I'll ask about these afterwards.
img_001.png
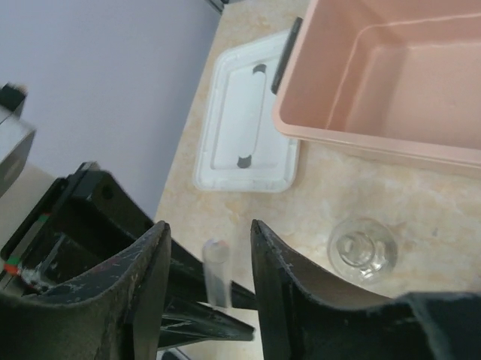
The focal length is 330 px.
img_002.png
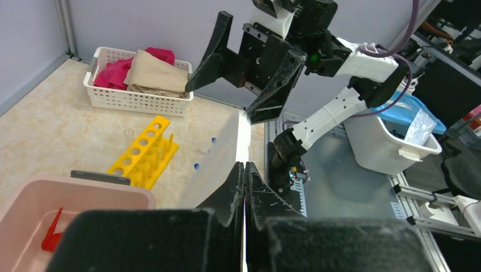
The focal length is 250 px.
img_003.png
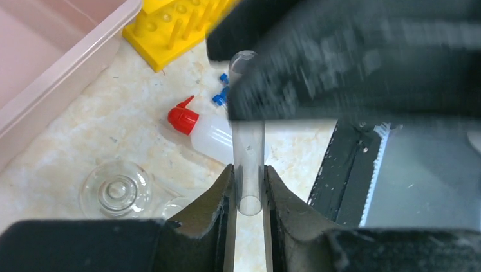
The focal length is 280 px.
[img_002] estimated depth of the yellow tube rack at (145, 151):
56.4 cm.
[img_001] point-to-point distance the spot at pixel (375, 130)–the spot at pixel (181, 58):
47.6 cm.
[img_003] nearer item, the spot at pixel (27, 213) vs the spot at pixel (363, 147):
The spot at pixel (27, 213).
